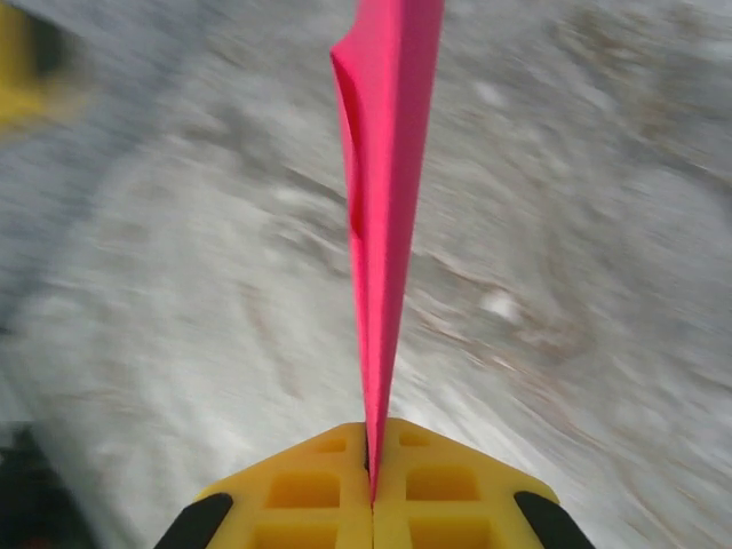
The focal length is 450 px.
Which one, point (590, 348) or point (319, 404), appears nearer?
point (590, 348)

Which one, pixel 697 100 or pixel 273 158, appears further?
pixel 273 158

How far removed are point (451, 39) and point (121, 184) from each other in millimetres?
434

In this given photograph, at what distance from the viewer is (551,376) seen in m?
0.264

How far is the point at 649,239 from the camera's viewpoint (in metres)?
0.266

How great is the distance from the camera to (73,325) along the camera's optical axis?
0.502 m

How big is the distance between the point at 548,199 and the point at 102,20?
603 mm

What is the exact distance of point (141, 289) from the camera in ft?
1.540

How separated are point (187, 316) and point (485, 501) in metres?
0.409

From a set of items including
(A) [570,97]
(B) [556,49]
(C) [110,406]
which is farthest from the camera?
(C) [110,406]

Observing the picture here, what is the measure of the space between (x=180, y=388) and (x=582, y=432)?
0.322 metres

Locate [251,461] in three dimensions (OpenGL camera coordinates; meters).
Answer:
(-0.088, -0.141, -0.335)

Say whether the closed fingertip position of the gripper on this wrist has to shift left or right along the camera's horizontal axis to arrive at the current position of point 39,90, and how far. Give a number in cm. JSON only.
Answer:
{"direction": "left", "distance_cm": 11.1}

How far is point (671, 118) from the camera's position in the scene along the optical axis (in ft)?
0.939

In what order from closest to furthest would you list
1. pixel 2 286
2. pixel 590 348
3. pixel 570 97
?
pixel 590 348
pixel 570 97
pixel 2 286

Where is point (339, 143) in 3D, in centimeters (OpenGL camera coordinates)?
(-2.7, 12.2, -41.5)

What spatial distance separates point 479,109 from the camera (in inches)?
14.08

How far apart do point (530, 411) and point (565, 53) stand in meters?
0.269

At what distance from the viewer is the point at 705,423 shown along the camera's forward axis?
0.224 metres

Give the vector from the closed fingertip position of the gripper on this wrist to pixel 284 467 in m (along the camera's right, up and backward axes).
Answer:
(-0.014, 0.005, 0.022)

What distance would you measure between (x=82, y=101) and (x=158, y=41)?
5.35 inches

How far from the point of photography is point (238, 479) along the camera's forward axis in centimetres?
6.8

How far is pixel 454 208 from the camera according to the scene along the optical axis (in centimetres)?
33.5

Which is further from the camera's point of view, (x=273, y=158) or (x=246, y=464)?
(x=273, y=158)

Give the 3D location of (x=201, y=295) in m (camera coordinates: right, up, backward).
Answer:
(-0.158, -0.020, -0.425)

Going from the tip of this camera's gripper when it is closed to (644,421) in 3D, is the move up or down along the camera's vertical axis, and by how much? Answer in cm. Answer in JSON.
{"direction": "down", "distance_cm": 4.3}

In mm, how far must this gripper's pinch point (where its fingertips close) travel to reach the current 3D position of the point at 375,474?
27
